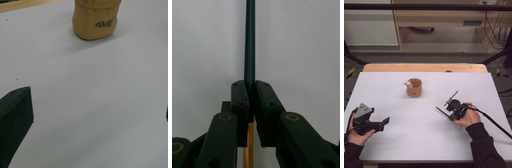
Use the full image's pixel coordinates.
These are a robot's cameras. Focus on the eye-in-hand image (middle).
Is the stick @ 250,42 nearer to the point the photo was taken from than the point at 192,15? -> Yes.
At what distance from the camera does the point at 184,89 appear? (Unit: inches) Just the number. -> 4.4
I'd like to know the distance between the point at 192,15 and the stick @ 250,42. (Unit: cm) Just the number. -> 6.0
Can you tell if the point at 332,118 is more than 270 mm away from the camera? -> No.
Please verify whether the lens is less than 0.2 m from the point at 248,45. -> Yes.
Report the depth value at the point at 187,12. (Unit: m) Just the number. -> 0.111
